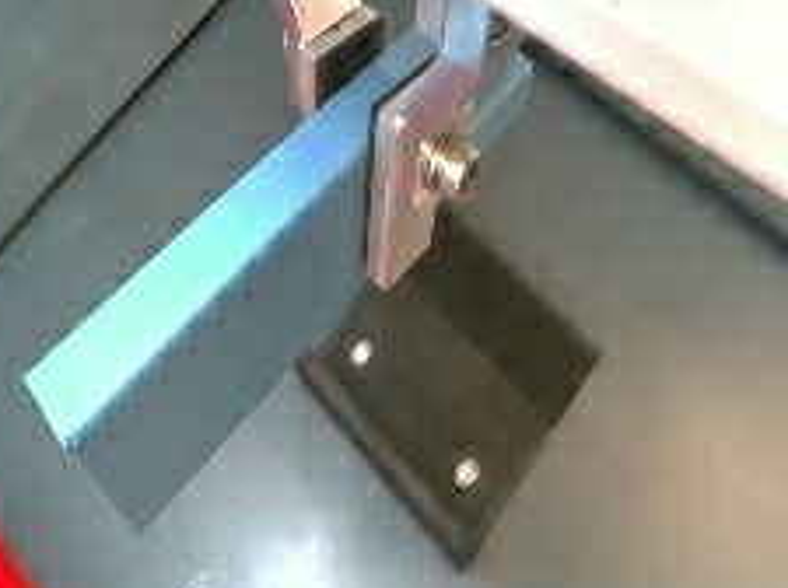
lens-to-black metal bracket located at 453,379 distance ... 12 inches.
